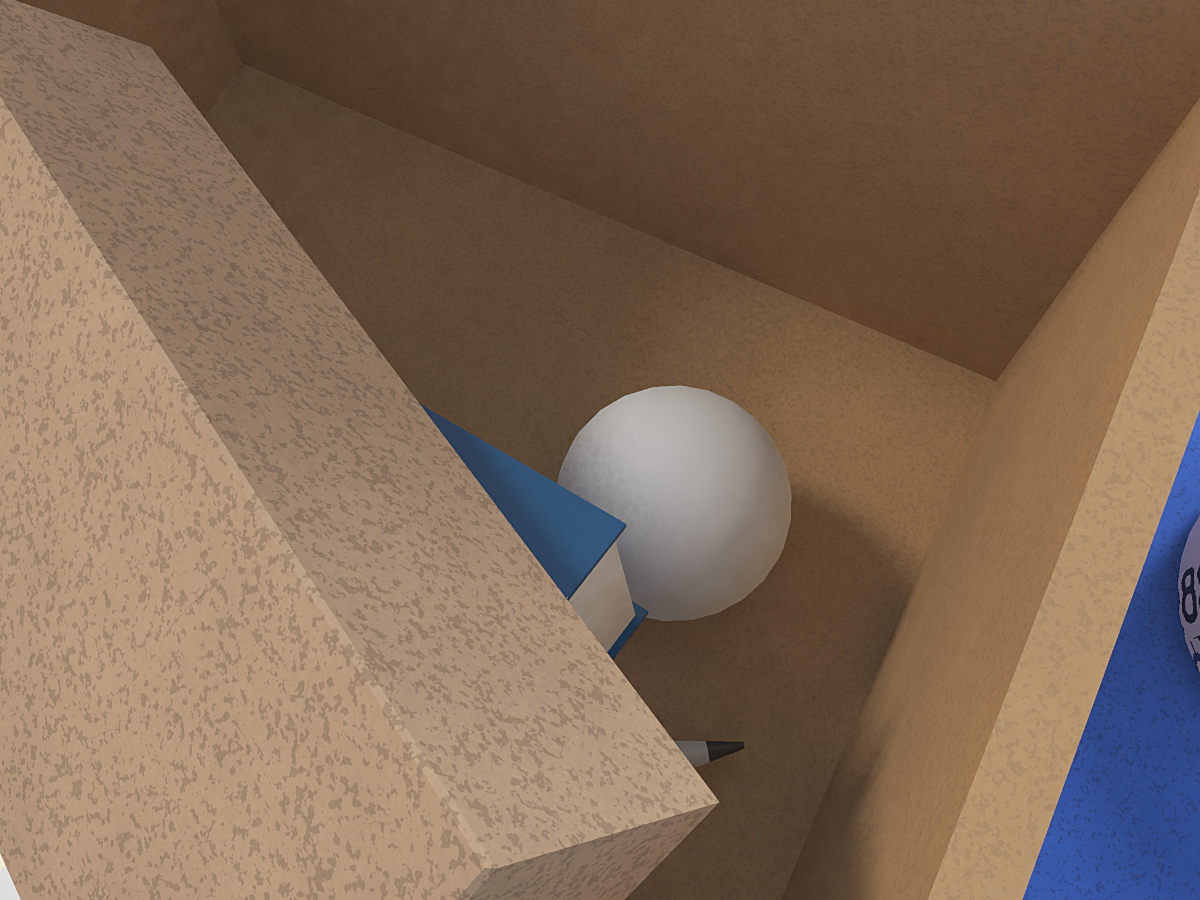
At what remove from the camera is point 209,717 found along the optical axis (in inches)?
7.07

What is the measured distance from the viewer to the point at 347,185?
39.6cm

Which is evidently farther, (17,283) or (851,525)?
(851,525)

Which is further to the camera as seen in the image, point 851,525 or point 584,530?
point 851,525

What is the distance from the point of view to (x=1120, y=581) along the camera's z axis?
186mm

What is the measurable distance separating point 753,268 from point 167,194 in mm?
189

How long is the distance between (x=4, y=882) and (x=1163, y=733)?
0.888 feet

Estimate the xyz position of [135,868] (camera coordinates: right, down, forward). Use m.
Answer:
(-0.063, 0.057, 0.187)

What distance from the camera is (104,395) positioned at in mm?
197

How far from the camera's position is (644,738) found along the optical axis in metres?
0.190

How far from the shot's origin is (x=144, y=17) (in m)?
0.354

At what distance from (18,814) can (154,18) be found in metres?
0.230

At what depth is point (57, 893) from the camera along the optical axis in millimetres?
197

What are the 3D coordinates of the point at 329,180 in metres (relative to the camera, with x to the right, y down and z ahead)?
(-0.078, -0.078, 0.396)

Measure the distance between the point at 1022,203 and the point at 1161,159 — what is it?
4.2 cm

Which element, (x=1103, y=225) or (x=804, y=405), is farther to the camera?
(x=804, y=405)

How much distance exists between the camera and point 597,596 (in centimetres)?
23.7
